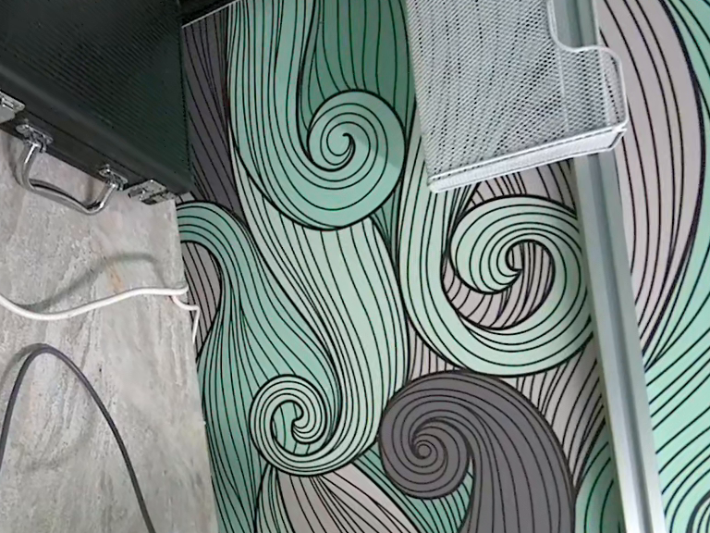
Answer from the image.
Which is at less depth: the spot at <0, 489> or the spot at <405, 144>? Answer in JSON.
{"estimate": "spot at <0, 489>"}
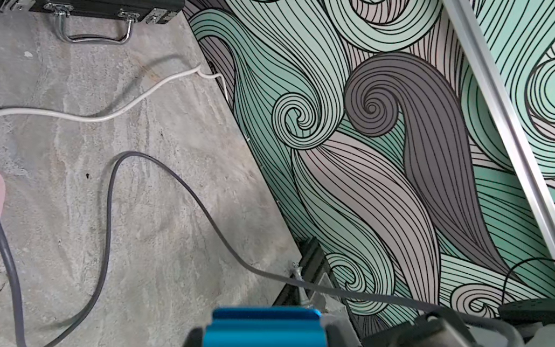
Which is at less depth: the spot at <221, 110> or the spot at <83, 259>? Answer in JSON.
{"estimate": "spot at <83, 259>"}
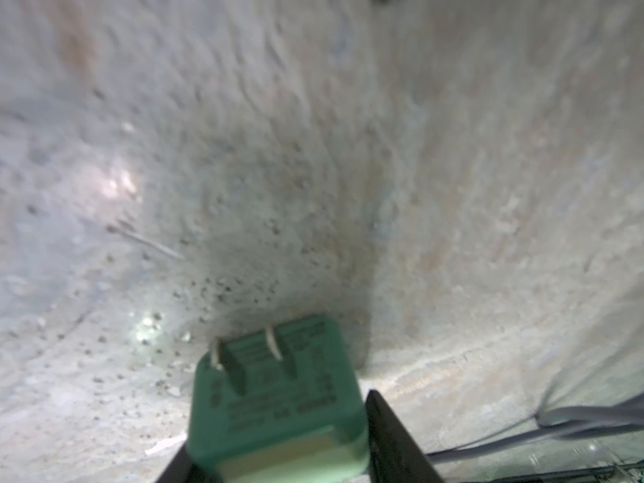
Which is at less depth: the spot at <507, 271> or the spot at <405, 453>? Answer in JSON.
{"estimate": "spot at <405, 453>"}
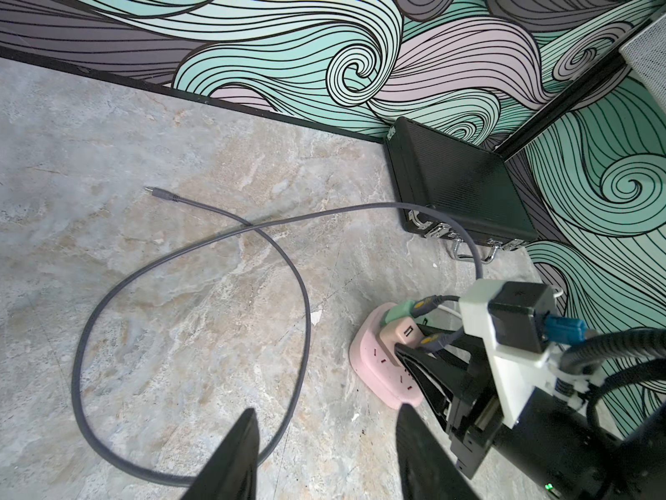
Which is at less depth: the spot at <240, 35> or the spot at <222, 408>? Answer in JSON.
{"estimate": "spot at <222, 408>"}
